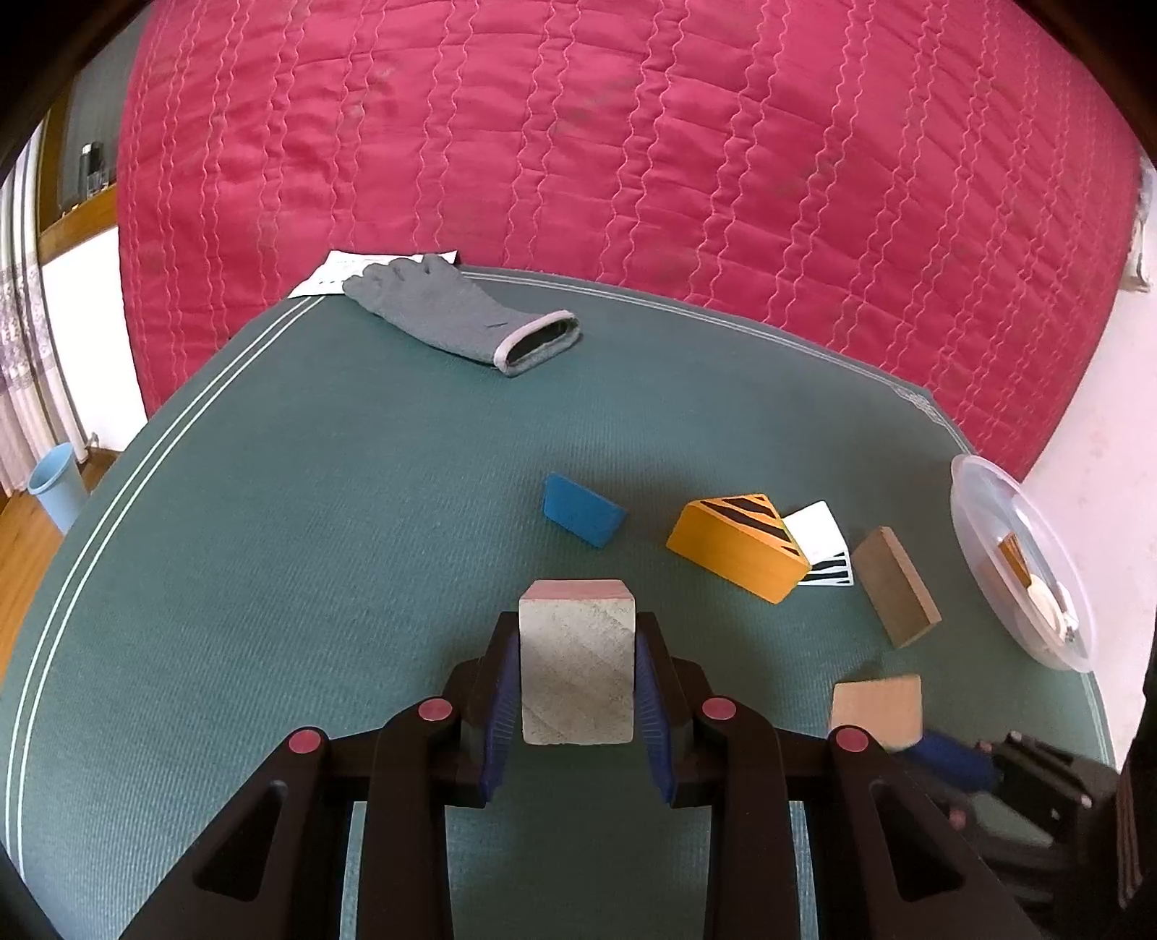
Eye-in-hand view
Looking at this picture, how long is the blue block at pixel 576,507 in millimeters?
33 millimeters
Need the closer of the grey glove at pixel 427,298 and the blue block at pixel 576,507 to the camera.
the blue block
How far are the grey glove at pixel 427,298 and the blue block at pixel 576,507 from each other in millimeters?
214 millimeters
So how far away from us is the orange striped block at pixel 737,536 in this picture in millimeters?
169 millimeters
